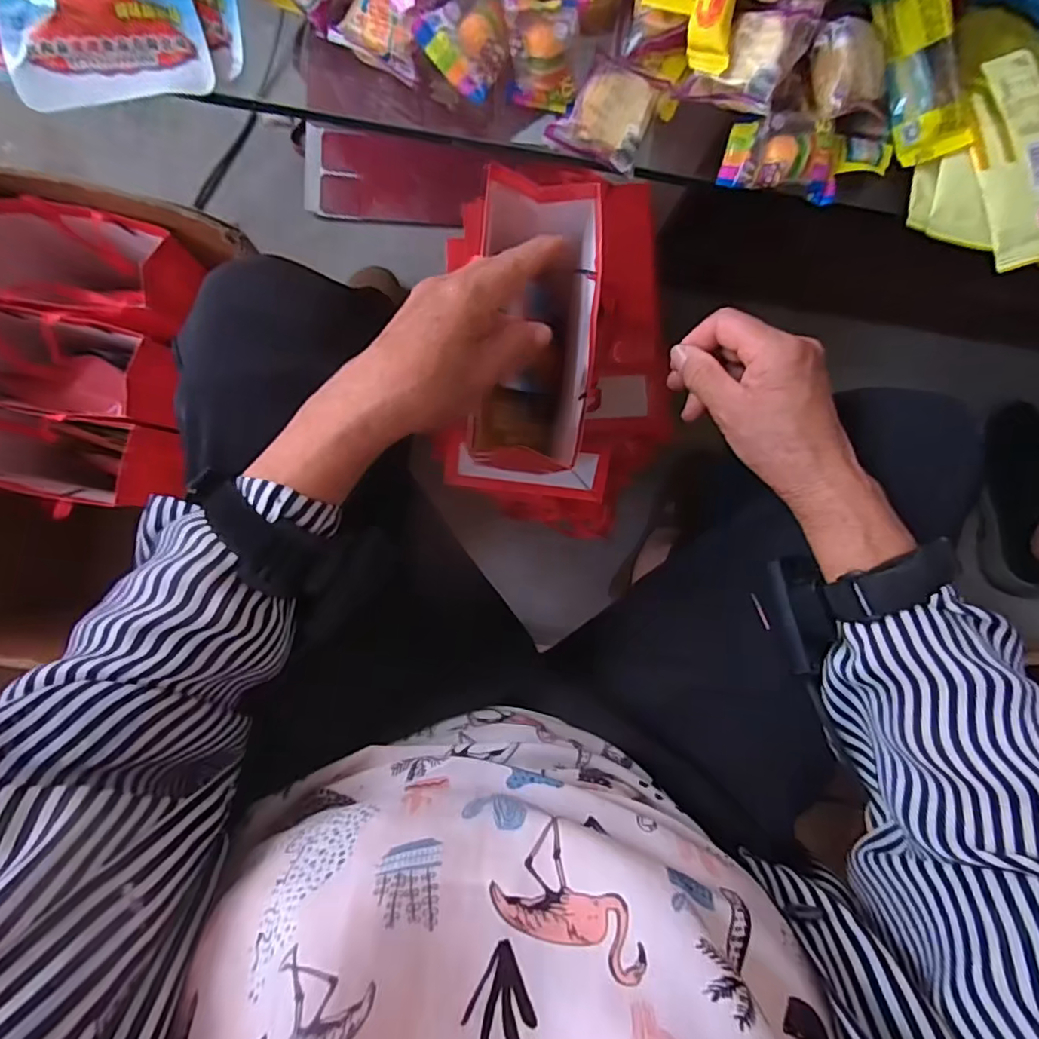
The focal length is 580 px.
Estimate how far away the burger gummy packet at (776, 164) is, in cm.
33.0
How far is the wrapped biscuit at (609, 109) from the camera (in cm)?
32.4
